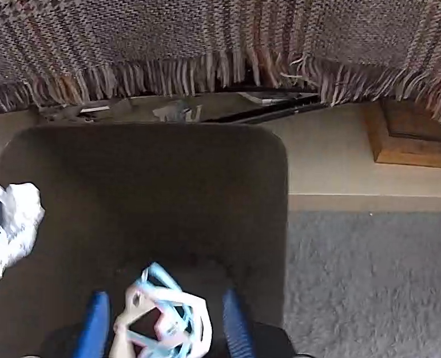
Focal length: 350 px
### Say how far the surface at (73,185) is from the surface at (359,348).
Close to 351 millimeters.

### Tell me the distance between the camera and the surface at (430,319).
Close to 360 millimeters.

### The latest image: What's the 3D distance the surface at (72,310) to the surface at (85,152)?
About 98 millimeters apart.

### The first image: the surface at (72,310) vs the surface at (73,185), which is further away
The surface at (73,185) lies farther out.

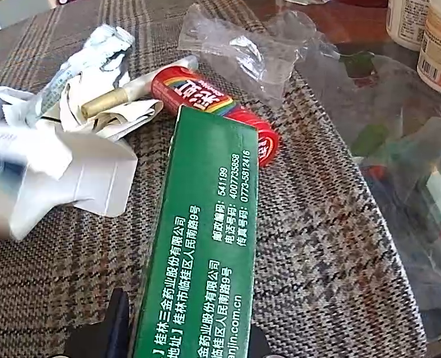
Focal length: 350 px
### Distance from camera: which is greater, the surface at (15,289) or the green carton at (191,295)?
The surface at (15,289), I'd say.

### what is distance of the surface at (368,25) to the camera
324 millimeters or so.

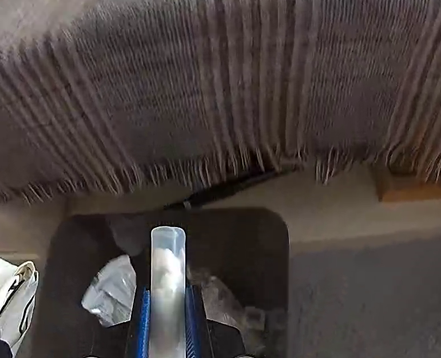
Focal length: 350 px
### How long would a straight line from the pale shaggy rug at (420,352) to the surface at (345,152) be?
Roughly 324 millimeters.

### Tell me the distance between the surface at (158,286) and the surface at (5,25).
That's roughly 186 millimeters.

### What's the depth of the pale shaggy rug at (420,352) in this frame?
Its depth is about 369 millimeters.

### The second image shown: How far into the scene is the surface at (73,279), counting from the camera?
161 millimeters or so.

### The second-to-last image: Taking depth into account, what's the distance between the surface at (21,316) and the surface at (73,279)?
Approximately 35 millimeters.

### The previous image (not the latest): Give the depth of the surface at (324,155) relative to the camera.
Somewhere near 194 millimeters.

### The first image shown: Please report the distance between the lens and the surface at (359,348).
Around 352 millimeters.

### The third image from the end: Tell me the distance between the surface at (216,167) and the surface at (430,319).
Close to 359 millimeters.

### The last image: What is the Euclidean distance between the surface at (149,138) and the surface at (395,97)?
It's about 160 millimeters.

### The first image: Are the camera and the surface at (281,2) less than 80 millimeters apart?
No

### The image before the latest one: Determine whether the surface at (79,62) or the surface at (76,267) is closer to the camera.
The closer one is the surface at (76,267).

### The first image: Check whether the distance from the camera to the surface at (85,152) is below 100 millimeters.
No

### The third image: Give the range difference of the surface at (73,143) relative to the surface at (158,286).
109 millimeters more distance.

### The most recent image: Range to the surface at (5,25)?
Depth: 177 millimeters.

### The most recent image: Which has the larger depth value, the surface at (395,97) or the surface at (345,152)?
The surface at (345,152) is farther.

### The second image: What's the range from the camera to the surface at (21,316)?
Somewhere near 148 millimeters.

